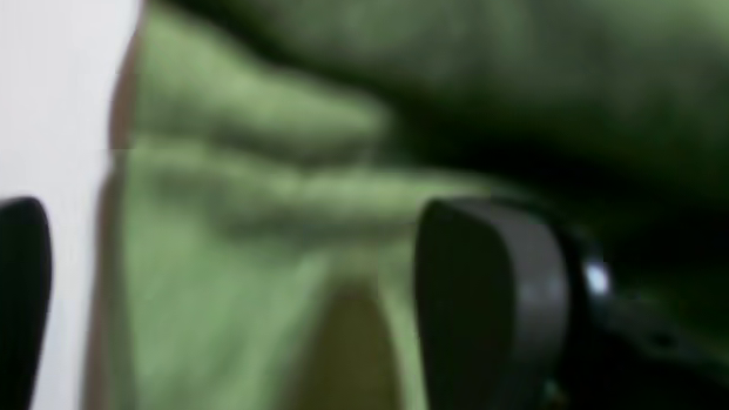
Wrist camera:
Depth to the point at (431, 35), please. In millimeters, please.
160 mm from the camera.
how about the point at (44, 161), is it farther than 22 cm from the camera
no
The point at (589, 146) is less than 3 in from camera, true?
no
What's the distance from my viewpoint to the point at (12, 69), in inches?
5.2 in or so.
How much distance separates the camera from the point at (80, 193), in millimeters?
The camera is 132 mm from the point at (80, 193).
